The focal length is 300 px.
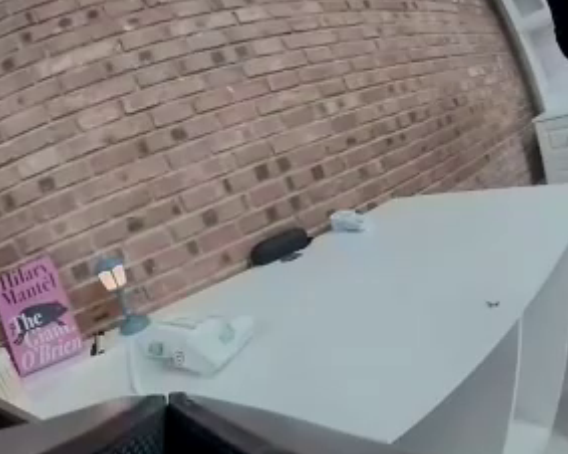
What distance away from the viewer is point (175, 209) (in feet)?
2.403

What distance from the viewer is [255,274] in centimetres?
75.7

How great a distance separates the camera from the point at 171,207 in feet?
2.386

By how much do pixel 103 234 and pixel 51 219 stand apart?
13.6 centimetres

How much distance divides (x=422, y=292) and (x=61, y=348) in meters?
0.690

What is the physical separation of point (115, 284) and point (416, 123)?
1219 mm

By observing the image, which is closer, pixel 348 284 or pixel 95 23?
pixel 348 284

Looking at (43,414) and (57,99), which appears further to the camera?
(57,99)

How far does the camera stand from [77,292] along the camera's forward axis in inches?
23.50

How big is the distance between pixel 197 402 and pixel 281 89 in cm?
94.6

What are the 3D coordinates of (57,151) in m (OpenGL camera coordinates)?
(-0.524, 0.197, -0.578)

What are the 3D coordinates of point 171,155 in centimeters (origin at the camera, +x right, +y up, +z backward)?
(-27.5, 18.8, -73.0)

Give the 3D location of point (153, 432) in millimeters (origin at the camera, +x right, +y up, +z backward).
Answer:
(-37, -67, -79)

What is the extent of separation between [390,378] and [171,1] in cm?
100.5

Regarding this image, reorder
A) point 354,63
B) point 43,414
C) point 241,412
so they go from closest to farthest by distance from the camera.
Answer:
point 241,412 < point 43,414 < point 354,63

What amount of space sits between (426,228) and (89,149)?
80.1 centimetres

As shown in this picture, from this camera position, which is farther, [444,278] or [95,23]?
[95,23]

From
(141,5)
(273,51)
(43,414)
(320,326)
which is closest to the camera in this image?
(43,414)

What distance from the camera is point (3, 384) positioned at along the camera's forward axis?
0.206m

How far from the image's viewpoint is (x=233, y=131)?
0.823 m

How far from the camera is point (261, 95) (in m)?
0.873

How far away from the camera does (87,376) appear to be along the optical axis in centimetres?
28.0

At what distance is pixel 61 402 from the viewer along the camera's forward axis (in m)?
0.233
